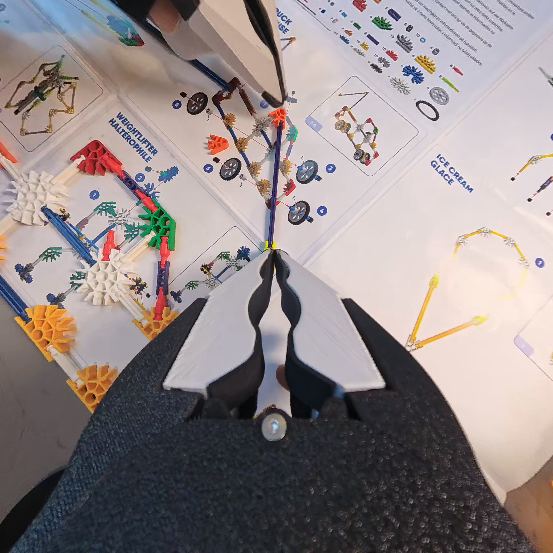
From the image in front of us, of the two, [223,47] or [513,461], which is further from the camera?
[513,461]

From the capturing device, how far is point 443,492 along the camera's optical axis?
4.3cm

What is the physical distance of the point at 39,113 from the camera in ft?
0.560

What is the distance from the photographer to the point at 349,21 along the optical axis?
0.179 m

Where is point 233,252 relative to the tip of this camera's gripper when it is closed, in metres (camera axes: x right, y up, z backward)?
(-0.030, 0.002, -0.008)

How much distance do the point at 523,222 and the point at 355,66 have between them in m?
0.164

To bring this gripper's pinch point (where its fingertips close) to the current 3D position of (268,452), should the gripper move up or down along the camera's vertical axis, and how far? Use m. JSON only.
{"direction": "down", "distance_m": 0.051}

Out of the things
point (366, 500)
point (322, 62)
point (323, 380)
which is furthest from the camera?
point (322, 62)

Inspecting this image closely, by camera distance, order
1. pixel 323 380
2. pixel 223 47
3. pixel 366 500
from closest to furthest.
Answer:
pixel 366 500, pixel 323 380, pixel 223 47

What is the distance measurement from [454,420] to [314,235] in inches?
4.86

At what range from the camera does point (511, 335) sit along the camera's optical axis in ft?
0.494

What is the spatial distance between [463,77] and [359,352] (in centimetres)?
22.9

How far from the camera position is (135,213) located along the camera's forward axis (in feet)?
0.537

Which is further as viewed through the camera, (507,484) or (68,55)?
(68,55)

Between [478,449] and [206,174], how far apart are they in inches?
9.92

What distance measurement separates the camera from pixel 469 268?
0.156m

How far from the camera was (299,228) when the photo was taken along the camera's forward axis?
16.2 centimetres

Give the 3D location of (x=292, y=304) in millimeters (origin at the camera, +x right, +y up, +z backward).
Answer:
(7, -12, -100)

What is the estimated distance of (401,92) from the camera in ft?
0.562

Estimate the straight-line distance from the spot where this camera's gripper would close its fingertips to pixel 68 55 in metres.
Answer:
0.220

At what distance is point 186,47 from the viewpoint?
140mm

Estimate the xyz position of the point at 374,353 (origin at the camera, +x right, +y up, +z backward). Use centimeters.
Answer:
(3.1, -2.4, -7.3)

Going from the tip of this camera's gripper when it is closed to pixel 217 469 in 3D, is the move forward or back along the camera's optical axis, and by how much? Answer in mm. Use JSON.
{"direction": "back", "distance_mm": 108}

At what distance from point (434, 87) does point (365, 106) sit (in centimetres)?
5.4

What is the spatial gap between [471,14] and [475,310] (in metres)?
0.224

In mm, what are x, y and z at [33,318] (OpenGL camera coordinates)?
(-155, -27, -148)

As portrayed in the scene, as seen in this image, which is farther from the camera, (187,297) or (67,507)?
(187,297)
